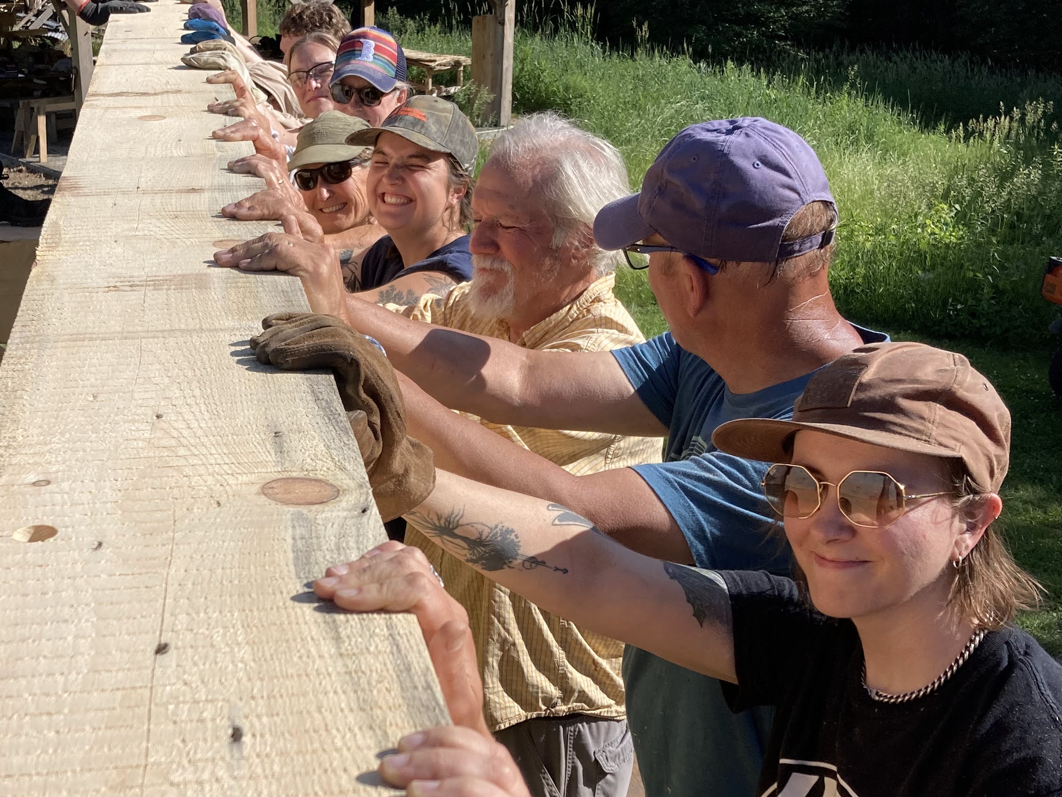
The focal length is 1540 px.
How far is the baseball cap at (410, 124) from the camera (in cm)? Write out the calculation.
Endpoints: (347, 136), (473, 168)
Actual size ≈ 23.1 cm
Apparent size = √((473 - 347)² + (168 - 136)²) = 130 px
Depth = focal length × actual size / apparent size = 1540 × 23.1 / 130 = 273.6 cm
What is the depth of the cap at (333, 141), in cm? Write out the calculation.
Endpoints: (287, 163), (369, 155)
Actual size ≈ 17.0 cm
Apparent size = √((369 - 287)² + (163 - 155)²) = 82 px
Depth = focal length × actual size / apparent size = 1540 × 17.0 / 82 = 319.3 cm
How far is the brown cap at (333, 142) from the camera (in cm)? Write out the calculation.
Endpoints: (289, 159), (369, 159)
Actual size ≈ 16.6 cm
Apparent size = 369 - 289 = 80 px
Depth = focal length × actual size / apparent size = 1540 × 16.6 / 80 = 319.6 cm
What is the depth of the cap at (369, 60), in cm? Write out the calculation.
Endpoints: (334, 60), (406, 60)
Actual size ≈ 16.8 cm
Apparent size = 406 - 334 = 72 px
Depth = focal length × actual size / apparent size = 1540 × 16.8 / 72 = 359.3 cm
